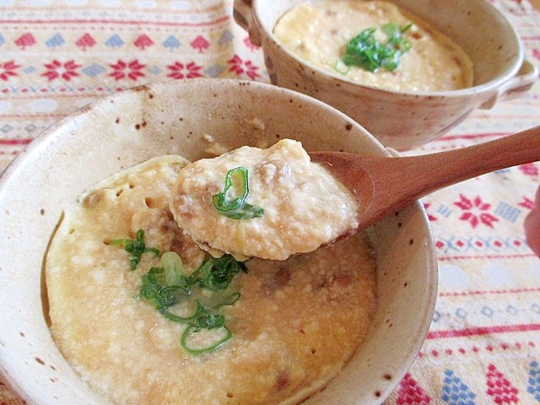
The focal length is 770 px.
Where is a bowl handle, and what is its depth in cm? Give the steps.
Pixel: (515, 85)
Edges: (483, 109), (537, 67)
Span in the image = √((537 - 483)² + (109 - 67)²) = 68 px
Real span ≈ 2.8 cm
Depth = focal length · real span / span in the image = 770 · 2.8 / 68 = 31.7 cm
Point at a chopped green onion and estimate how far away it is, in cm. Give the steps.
Pixel: (187, 293)
Edges: (160, 264), (231, 332)
Span in the image = √((231 - 160)² + (332 - 264)²) = 98 px
Real span ≈ 3.2 cm
Depth = focal length · real span / span in the image = 770 · 3.2 / 98 = 25.1 cm
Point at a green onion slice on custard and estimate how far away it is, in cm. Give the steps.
Pixel: (376, 49)
Edges: (337, 65), (406, 39)
Span in the image = √((406 - 337)² + (65 - 39)²) = 74 px
Real span ≈ 3.2 cm
Depth = focal length · real span / span in the image = 770 · 3.2 / 74 = 33.3 cm
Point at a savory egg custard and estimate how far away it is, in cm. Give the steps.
Pixel: (261, 200)
Edges: (172, 200), (358, 208)
Span in the image = √((358 - 172)² + (208 - 200)²) = 186 px
Real span ≈ 5.9 cm
Depth = focal length · real span / span in the image = 770 · 5.9 / 186 = 24.4 cm
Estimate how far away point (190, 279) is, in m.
0.252
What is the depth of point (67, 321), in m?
0.241
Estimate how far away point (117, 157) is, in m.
0.276
